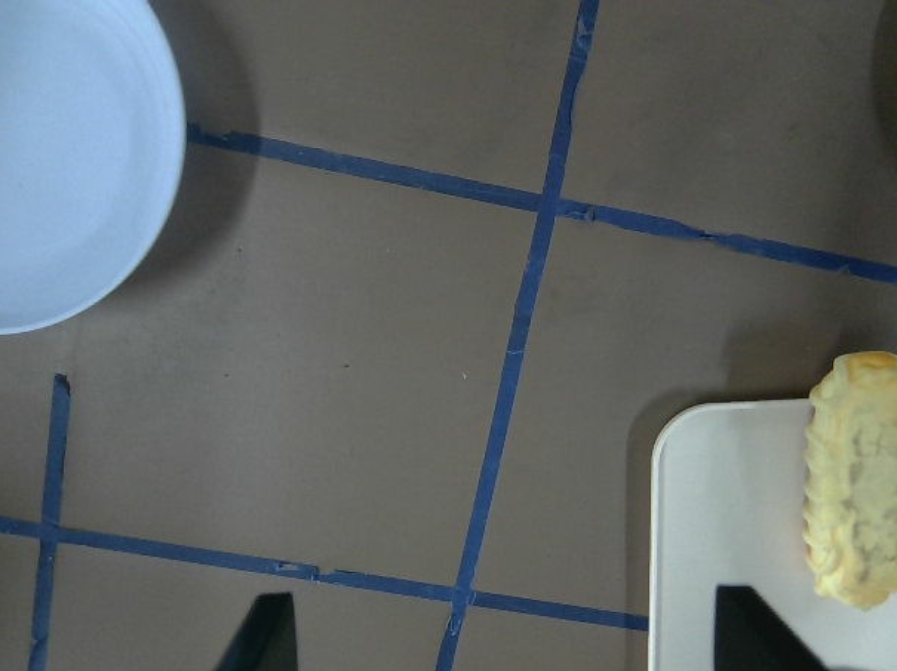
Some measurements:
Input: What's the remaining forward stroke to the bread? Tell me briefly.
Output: 20.2 cm forward.
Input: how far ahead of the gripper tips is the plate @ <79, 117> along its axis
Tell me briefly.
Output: The plate @ <79, 117>: 21.6 cm.
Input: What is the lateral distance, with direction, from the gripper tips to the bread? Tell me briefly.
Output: Maybe 20.6 cm right.
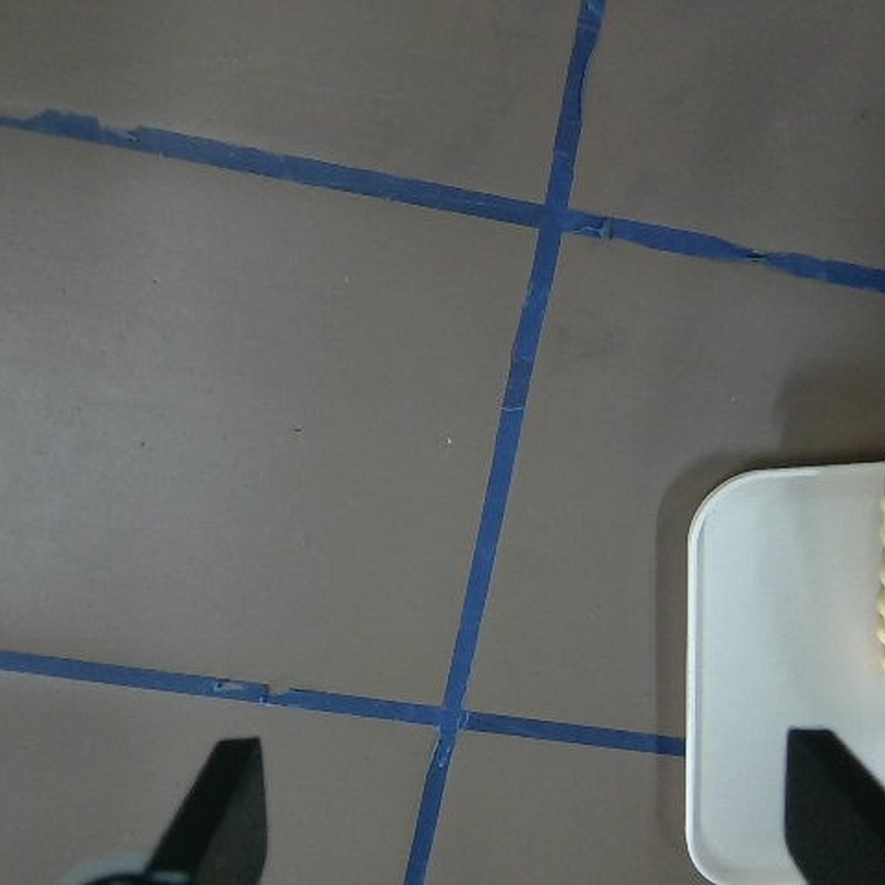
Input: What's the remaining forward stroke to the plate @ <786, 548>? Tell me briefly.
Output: 24.1 cm forward.
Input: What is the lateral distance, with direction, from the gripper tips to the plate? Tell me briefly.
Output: Maybe 14.2 cm right.
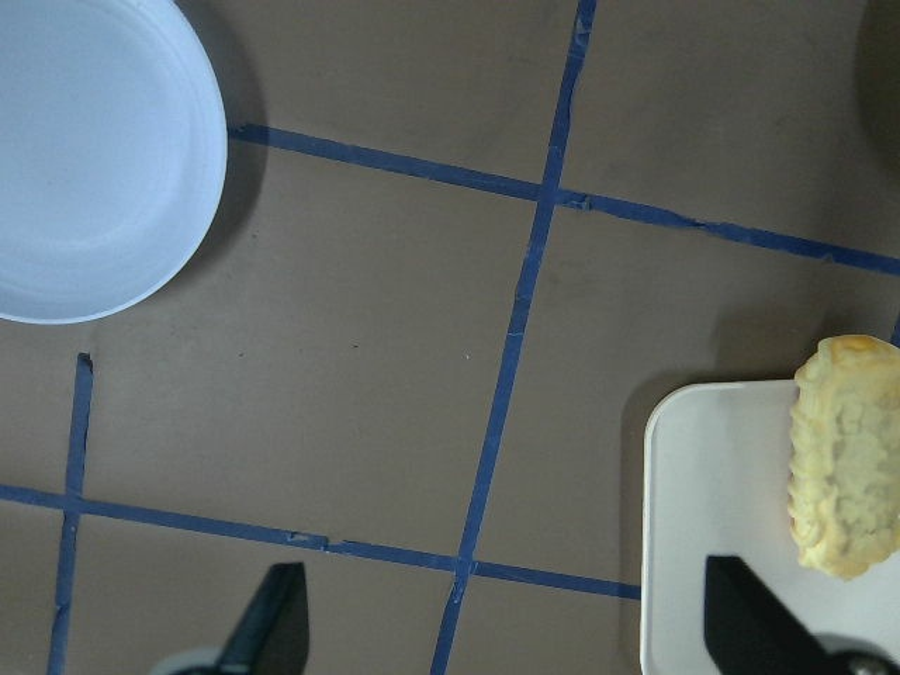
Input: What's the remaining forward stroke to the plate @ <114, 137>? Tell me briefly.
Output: 21.8 cm forward.
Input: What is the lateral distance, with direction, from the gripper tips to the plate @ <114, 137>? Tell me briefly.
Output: Maybe 20.0 cm left.
